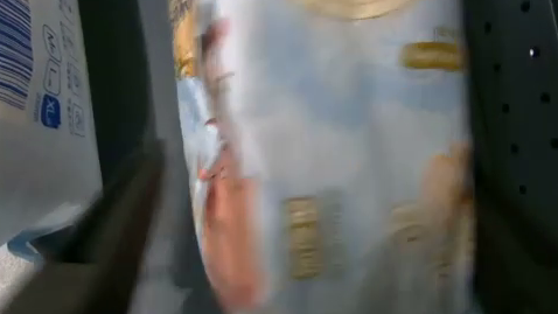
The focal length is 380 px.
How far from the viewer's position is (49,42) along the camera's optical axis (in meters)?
0.108

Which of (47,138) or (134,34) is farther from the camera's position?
(134,34)

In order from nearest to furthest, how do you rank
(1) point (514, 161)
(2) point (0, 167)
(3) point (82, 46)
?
(2) point (0, 167)
(3) point (82, 46)
(1) point (514, 161)

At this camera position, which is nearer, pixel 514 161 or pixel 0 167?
pixel 0 167

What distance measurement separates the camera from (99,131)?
0.171m

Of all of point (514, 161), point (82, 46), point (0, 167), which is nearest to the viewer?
point (0, 167)

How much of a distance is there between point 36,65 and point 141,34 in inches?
3.33

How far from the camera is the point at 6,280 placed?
0.504ft

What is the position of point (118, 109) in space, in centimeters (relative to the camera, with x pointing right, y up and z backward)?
(-7.3, 2.2, -17.3)

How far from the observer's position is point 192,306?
0.176 metres

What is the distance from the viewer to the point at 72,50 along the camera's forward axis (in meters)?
0.127

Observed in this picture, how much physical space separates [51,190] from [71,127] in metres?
0.023

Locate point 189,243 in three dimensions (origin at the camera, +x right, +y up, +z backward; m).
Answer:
(-0.042, -0.040, -0.177)

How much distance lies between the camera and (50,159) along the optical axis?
10.5 cm

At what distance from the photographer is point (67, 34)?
124mm

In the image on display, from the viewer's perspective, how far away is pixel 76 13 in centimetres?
13.8

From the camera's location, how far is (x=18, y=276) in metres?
0.155

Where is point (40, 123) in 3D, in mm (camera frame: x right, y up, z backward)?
(-63, 9, -100)

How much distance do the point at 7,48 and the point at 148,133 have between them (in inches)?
3.51

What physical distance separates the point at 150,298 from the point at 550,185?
0.686 feet

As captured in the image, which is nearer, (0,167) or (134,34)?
(0,167)

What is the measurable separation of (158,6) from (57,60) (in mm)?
80

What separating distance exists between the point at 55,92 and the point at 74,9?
41mm
